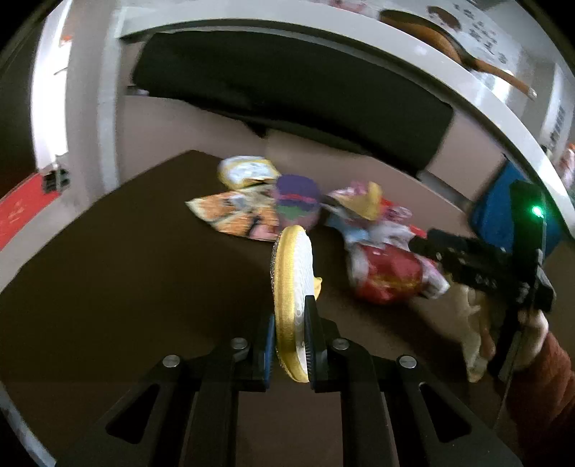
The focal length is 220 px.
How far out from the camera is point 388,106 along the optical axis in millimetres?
274

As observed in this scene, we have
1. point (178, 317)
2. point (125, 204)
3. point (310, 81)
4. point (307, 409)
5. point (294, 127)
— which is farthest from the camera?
point (294, 127)

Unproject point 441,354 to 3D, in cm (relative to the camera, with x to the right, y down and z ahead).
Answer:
(20.4, 14.9, 21.3)

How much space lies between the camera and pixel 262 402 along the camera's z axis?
0.138 m

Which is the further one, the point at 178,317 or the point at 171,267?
the point at 171,267

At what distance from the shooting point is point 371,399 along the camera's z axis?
46mm

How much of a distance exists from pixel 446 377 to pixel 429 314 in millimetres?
102

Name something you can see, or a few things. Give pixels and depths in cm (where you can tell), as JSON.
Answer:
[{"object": "blue bin", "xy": [503, 212]}, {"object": "yellow-white packet", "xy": [247, 171], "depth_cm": 34.7}, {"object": "purple cup", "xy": [297, 203], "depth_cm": 27.8}, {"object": "black cloth", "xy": [288, 97], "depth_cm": 30.2}, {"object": "dark brown table", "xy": [125, 270], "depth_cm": 17.9}, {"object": "orange wrapper", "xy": [233, 214], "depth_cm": 25.4}]

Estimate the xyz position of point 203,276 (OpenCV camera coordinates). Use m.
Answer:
(-0.085, 0.034, 0.208)

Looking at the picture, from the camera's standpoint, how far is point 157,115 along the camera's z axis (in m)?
0.395

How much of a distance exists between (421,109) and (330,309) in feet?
1.099

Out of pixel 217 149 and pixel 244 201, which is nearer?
pixel 244 201

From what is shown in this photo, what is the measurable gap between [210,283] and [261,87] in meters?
0.313

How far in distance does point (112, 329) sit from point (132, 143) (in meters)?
0.558

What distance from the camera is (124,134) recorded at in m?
0.447

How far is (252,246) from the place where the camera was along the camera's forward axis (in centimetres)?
25.9

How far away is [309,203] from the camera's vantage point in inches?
11.08

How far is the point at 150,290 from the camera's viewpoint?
0.575ft
